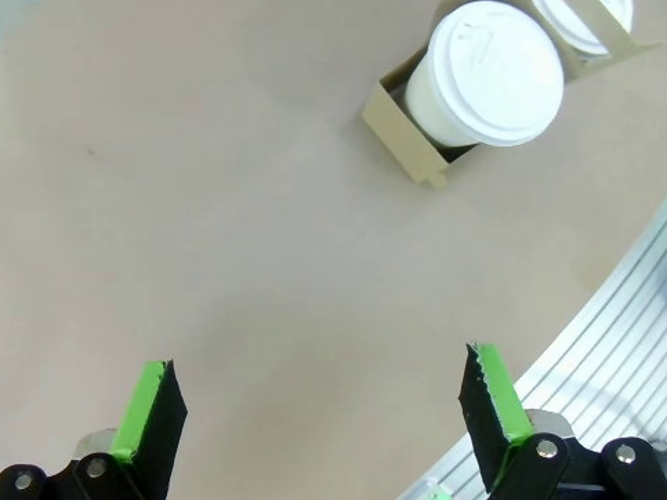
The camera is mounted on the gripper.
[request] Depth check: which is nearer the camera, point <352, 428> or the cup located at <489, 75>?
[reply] the cup located at <489, 75>
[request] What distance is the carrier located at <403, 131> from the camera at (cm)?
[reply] about 40.5 cm
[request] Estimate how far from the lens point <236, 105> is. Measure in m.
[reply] about 0.434 m
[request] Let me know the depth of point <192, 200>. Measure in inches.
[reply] about 16.9 in
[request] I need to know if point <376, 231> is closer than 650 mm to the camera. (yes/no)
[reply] yes
